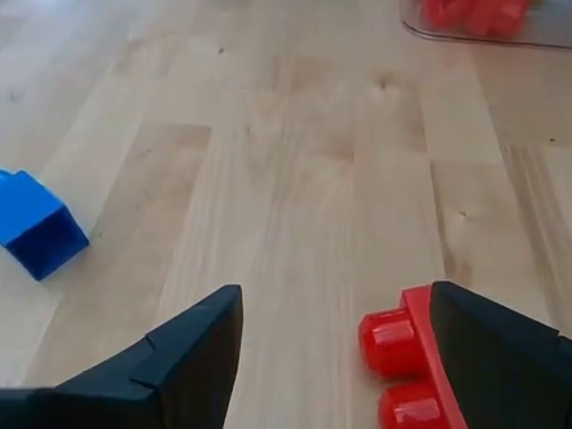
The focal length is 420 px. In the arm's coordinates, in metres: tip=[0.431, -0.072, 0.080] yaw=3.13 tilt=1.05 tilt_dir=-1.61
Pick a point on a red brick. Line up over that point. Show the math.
Red brick: at (409, 387)
Spot straight below the gripper: (312, 411)
Error right in the image: about 0.035 m
Error up in the image: about 0.002 m
Image right, in the arm's axes = (cos(yaw), sin(yaw)) = (cos(3.13), sin(3.13)) = (-1.000, 0.012)
Image up, in the arm's axes = (-sin(yaw), cos(yaw)) = (-0.012, -1.000)
Move = error right * image right + error up * image up = 0.035 * (-1.000, 0.012) + 0.002 * (-0.012, -1.000) = (-0.035, -0.002) m
Target = tip + move = (0.431, -0.072) + (-0.035, -0.002) = (0.396, -0.074) m
Length of the move = sqrt((-0.035)^2 + (-0.002)^2) = 0.035 m
Lined up already (within 0.02 m)? 0.035 >= 0.02, so no
